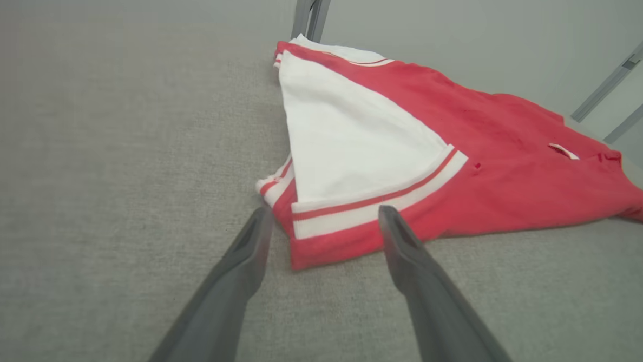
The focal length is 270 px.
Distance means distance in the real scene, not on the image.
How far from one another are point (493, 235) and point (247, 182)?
0.528ft

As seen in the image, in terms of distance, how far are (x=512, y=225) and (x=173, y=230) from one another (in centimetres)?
20.2

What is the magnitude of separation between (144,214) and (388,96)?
22.1 centimetres

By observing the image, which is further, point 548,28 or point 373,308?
point 548,28

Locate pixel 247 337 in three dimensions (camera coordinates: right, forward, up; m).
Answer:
(-0.028, 0.097, -0.059)

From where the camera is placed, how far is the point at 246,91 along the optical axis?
202 mm

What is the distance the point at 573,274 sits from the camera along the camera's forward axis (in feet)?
0.558

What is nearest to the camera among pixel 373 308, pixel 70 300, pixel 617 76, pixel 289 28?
pixel 70 300

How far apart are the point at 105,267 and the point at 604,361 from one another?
0.259 meters

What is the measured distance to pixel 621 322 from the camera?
0.504ft

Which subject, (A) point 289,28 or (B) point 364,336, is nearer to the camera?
(B) point 364,336

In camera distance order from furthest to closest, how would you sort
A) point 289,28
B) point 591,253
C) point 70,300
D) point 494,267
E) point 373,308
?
point 289,28, point 591,253, point 494,267, point 373,308, point 70,300

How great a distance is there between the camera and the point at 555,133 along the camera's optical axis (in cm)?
29.9

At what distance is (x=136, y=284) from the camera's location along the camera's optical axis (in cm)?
9.6

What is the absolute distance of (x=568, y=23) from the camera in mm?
642

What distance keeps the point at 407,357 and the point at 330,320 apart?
1.46 inches

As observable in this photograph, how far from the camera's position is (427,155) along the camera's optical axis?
0.163m

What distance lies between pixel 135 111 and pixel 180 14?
1.650 feet

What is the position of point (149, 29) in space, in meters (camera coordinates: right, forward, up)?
(-0.157, 0.248, 0.139)

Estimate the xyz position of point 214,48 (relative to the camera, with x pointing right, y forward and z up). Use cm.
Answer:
(-9.8, 24.8, 12.0)

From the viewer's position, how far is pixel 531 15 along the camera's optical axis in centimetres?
62.4

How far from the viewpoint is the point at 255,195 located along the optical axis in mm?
137

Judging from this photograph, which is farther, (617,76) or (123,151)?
(617,76)
